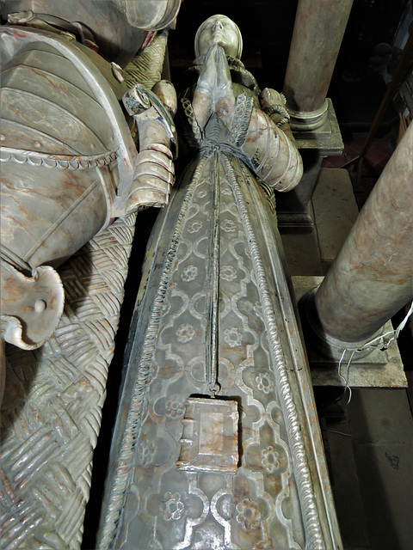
1. Edge to edge, how wide is the carved headdress?
Roughly 0.19 m.
2. Based on this photo, what's the distance between the carved headdress near (225, 21) and the carved sleeve cuff near (241, 119)?
Roughly 0.58 m.
